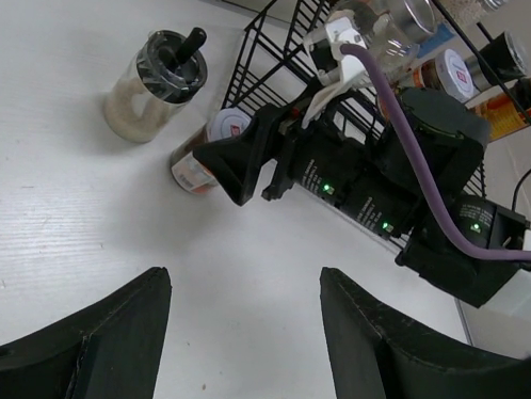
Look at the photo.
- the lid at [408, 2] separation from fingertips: 369 mm.
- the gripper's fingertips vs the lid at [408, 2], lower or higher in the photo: Lower.
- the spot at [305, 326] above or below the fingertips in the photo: Below.
